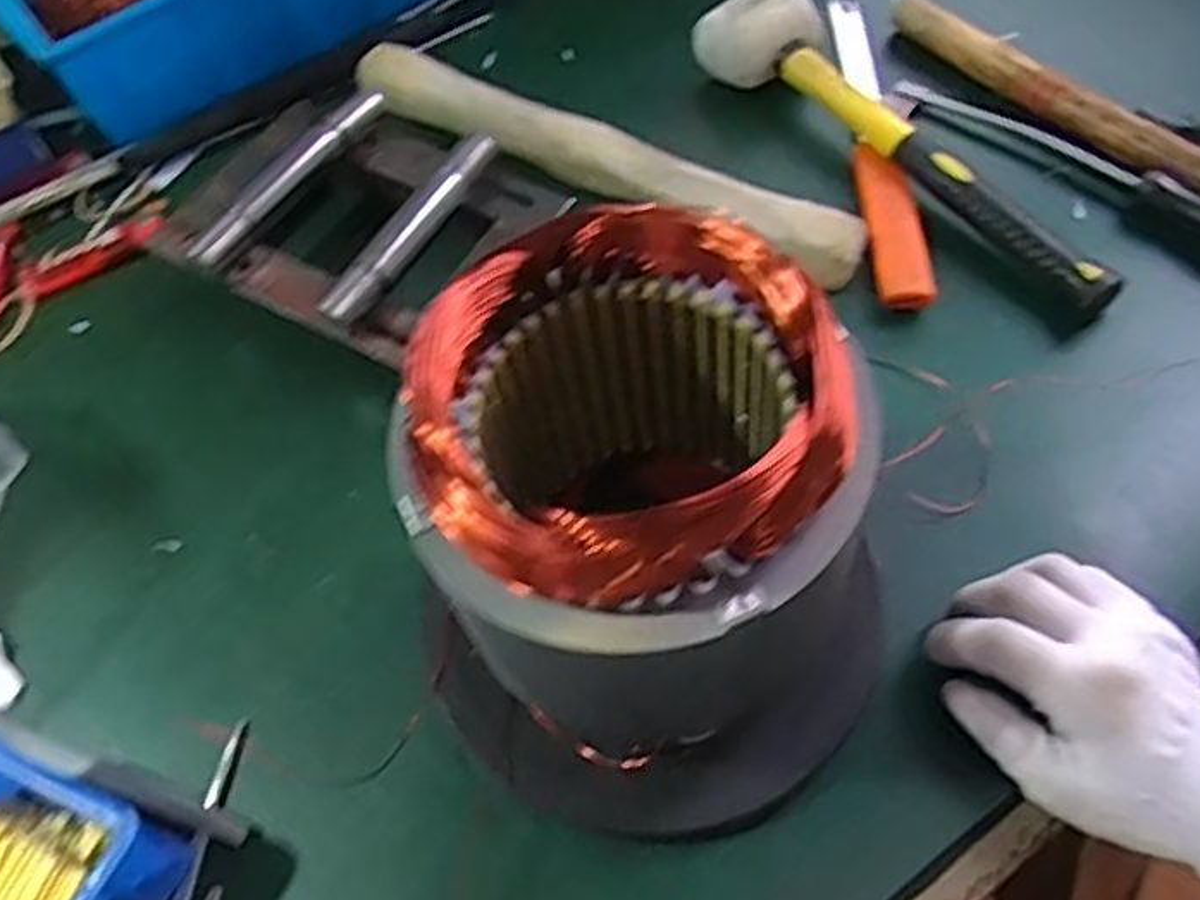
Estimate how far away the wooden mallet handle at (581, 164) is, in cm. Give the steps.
Edge pixels: (361, 59), (861, 259)
Physical size ≈ 30.5 cm
Size in pixels = √((861 − 361)² + (259 − 59)²) = 539 px
Focal length ≈ 1010 px
Distance from the camera = focal length × physical size / size in pixels = 1010 × 30.5 / 539 = 57.2 cm
